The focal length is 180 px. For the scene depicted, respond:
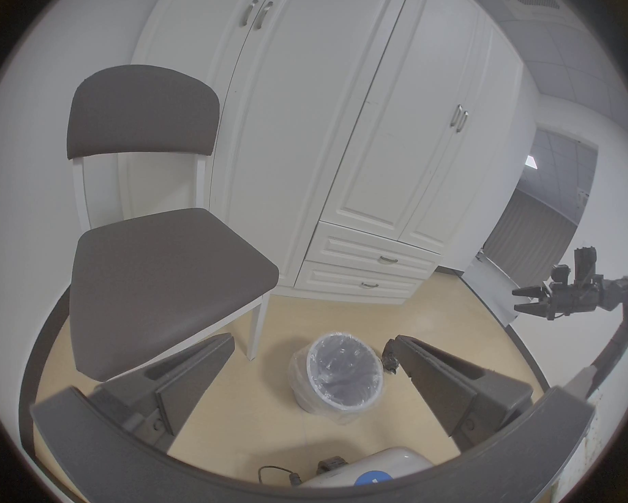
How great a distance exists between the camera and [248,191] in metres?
0.556

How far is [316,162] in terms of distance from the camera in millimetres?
539

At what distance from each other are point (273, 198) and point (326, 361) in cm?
57.0

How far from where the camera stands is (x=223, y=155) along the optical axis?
0.473m

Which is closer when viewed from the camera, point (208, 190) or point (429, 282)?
point (208, 190)

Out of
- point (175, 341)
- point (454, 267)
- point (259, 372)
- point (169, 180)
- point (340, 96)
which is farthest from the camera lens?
point (454, 267)

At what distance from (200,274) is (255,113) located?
467mm

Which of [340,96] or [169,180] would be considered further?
[169,180]

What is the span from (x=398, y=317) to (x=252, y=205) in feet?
3.405

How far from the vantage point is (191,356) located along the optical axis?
6.1 centimetres

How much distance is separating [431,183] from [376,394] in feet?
2.592

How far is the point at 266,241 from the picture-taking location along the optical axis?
0.678m

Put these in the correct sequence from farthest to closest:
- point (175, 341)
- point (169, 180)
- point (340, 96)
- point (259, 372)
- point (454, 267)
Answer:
point (454, 267)
point (259, 372)
point (169, 180)
point (340, 96)
point (175, 341)

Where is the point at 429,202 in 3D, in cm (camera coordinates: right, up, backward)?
(51.6, 22.0, -69.3)

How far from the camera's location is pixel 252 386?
487 millimetres

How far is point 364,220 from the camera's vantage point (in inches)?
27.36

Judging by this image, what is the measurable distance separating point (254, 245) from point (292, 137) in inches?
16.45

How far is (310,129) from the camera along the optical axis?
0.475 m

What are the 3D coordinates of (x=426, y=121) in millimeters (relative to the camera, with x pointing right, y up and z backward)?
(413, 475, -488)

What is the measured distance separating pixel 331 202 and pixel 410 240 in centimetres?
46.1

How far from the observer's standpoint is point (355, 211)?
26.22 inches

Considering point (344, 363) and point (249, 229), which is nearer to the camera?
point (344, 363)

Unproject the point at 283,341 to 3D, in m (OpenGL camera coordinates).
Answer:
(-0.125, -0.371, -0.678)
